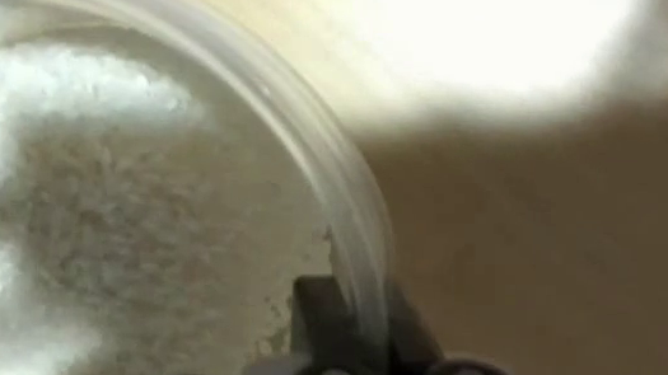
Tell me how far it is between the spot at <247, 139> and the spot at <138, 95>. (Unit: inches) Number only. 1.0
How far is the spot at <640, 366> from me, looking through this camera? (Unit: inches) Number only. 12.6
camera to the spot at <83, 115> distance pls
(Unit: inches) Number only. 7.6
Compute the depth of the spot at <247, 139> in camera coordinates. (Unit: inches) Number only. 7.6
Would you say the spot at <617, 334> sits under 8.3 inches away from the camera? no
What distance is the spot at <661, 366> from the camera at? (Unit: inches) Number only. 12.6
